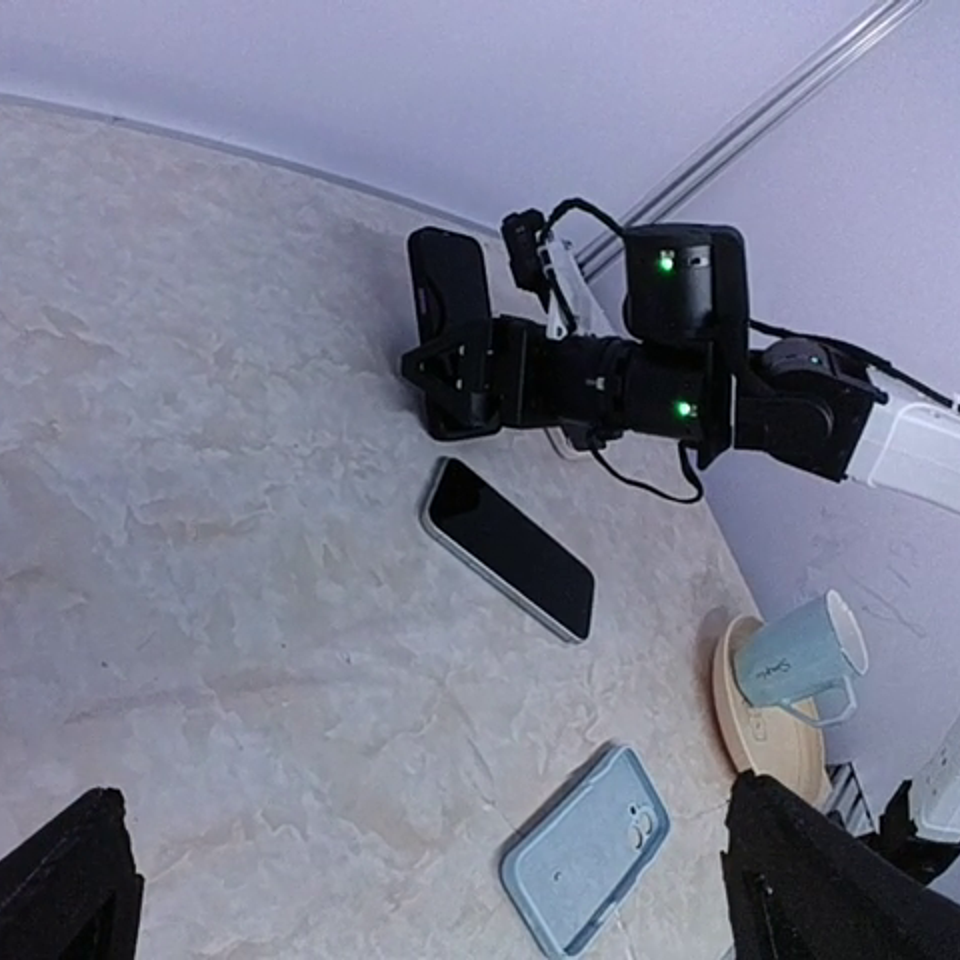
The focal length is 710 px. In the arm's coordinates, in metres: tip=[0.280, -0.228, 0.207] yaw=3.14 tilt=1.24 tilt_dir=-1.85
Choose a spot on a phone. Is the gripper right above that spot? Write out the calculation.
Phone: pixel (469, 515)
Where the gripper would land: (97, 890)
Error right in the picture ≈ 0.187 m
Error up in the picture ≈ 0.254 m
Picture right, in the arm's axes = (cos(yaw), sin(yaw)) = (cos(3.14), sin(3.14)) = (-1.000, 0.002)
Picture up, in the arm's axes = (-sin(yaw), cos(yaw)) = (-0.002, -1.000)
Move = error right × picture right + error up × picture up = 0.187 × (-1.000, 0.002) + 0.254 × (-0.002, -1.000) = (-0.188, -0.254) m
Target = tip + move = (0.280, -0.228) + (-0.188, -0.254) = (0.092, -0.482) m
Length of the move = √((-0.188)² + (-0.254)²) = 0.316 m
Lined up (within 0.02 m)? 0.316 ≥ 0.02, so no
